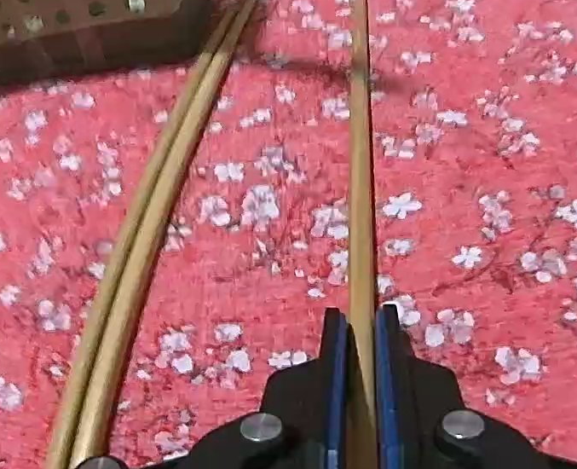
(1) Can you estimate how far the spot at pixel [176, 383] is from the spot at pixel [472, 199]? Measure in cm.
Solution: approx. 10.0 centimeters
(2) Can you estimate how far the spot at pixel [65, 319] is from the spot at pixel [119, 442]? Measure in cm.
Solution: approx. 4.4 centimeters
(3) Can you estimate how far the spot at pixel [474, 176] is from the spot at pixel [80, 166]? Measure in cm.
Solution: approx. 14.0 centimeters
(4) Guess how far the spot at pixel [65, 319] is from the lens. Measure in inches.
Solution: approx. 5.9 inches
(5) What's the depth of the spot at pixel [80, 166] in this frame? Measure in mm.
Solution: approx. 187 millimeters
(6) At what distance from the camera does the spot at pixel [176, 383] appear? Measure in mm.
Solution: approx. 132 millimeters
